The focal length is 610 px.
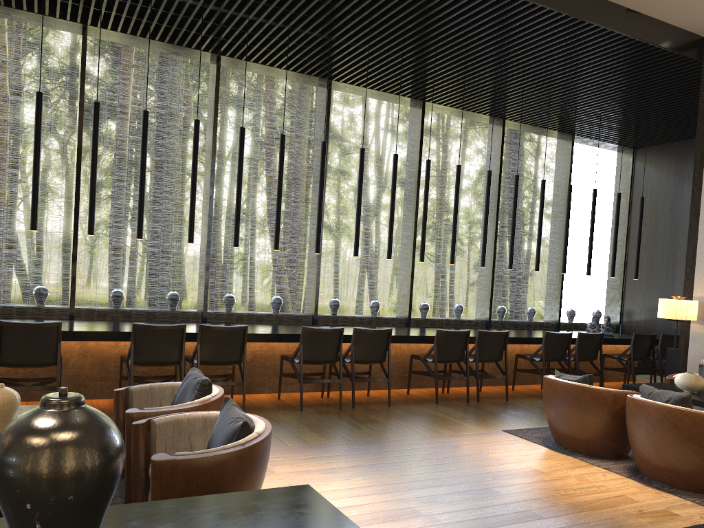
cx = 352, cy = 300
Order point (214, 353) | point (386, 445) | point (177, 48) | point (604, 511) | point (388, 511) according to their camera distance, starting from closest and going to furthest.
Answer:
point (388, 511), point (604, 511), point (386, 445), point (214, 353), point (177, 48)

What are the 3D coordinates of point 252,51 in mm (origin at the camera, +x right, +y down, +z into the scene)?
(-1176, -2945, 7204)

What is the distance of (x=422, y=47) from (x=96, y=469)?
633 centimetres

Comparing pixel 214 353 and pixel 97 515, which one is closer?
pixel 97 515

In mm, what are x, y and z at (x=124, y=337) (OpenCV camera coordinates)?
(-2120, 346, 5661)

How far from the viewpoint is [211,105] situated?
24.5 ft

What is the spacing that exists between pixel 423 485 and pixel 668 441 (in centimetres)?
173

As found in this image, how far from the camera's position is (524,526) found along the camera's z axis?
3422 mm

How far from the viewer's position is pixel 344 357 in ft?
21.1

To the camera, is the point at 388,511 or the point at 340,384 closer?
the point at 388,511

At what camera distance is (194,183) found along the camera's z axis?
20.4 feet

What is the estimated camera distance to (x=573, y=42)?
6.41m

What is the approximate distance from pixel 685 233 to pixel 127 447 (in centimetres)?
962

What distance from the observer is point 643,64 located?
22.4 ft

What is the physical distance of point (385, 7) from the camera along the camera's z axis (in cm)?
582

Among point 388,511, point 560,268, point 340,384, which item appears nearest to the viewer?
point 388,511

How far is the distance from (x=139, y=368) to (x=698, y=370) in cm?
587

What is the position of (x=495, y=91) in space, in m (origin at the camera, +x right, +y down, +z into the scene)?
(1.86, -2.71, 7.91)

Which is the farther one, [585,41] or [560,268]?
[560,268]

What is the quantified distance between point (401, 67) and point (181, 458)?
6.27 m

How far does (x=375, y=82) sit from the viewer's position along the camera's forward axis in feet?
26.5

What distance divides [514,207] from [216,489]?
6573mm

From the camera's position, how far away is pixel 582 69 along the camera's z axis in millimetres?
7105
